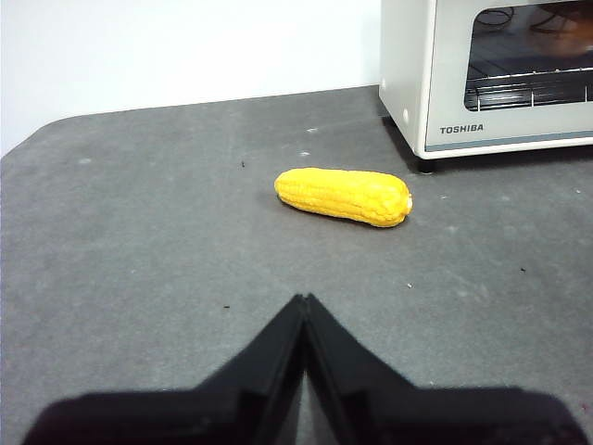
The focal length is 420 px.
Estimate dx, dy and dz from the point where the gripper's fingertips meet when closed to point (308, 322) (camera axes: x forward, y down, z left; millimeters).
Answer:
(-15, -4, 0)

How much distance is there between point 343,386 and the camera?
0.257 feet

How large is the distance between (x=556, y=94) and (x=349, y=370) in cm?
40.4

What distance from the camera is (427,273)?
31.1 centimetres

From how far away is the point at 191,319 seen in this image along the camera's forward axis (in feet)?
0.960

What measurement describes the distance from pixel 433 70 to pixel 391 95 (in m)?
0.136

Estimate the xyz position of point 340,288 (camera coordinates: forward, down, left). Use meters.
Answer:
(0.306, 0.048, -0.027)

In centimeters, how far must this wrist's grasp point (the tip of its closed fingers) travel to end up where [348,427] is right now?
5.7

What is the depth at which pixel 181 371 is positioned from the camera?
0.258 metres

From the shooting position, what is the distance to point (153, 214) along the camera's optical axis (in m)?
0.417

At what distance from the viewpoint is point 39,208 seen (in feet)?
1.468

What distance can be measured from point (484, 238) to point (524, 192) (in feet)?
0.297

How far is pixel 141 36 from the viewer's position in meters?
0.665

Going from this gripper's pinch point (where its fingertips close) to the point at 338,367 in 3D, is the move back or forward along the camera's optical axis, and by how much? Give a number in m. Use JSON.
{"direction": "back", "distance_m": 0.038}

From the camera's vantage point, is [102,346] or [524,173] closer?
[102,346]

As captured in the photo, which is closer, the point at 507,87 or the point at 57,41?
the point at 507,87

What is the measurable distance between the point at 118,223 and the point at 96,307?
118 mm

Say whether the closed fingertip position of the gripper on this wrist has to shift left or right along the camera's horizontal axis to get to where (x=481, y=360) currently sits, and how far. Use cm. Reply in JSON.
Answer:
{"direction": "right", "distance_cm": 10.3}

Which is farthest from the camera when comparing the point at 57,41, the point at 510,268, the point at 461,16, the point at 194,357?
the point at 57,41

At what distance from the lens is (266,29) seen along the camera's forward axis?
2.219 ft

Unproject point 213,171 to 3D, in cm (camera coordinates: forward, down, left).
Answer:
(49.0, -6.0, 10.5)

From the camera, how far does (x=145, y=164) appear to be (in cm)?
52.4

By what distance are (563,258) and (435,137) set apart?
6.20 inches

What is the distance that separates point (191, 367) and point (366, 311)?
0.387ft

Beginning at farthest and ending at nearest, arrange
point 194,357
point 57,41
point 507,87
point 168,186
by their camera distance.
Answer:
point 57,41 > point 168,186 > point 507,87 > point 194,357

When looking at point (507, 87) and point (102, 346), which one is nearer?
point (102, 346)

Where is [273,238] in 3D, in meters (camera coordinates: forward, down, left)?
(0.366, 0.014, 0.026)
